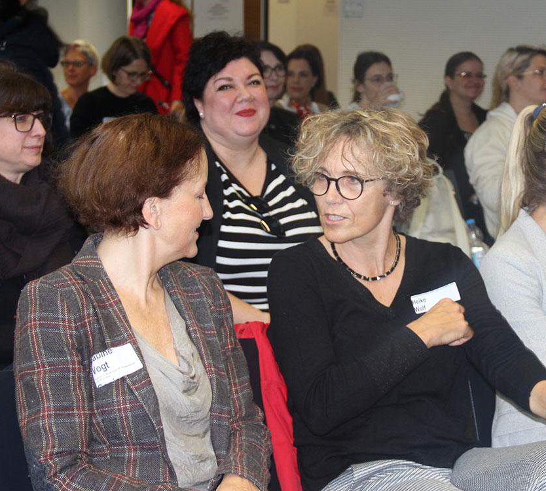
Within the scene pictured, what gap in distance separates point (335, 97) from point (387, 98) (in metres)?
2.36

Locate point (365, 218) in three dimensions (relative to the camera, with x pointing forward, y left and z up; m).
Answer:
(2.17, -0.21, 0.06)

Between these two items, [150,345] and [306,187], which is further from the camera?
[306,187]

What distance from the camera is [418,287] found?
2.21m

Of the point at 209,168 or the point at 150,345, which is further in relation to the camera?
the point at 209,168

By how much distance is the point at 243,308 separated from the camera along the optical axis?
8.75ft

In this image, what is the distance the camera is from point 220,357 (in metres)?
1.97

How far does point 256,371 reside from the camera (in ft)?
7.03

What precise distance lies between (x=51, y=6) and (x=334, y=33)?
278cm

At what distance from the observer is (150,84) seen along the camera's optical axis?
7041mm

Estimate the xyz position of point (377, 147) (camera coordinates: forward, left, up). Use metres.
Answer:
(2.19, -0.24, 0.23)

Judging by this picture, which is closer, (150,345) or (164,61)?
(150,345)

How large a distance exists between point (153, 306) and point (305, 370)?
1.15 ft

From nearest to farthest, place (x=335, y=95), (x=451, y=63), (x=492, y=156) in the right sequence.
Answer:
(x=492, y=156), (x=451, y=63), (x=335, y=95)

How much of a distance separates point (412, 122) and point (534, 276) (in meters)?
0.50

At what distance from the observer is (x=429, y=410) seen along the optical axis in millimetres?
2110

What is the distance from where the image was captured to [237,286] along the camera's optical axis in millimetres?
2872

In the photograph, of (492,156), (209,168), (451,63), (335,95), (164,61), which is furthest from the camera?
(335,95)

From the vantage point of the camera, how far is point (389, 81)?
586 cm

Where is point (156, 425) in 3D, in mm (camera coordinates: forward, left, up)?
(1781, 219, -338)

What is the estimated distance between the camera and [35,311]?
1.73 m

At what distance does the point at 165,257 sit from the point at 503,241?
37.6 inches

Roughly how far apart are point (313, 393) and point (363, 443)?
0.17 metres
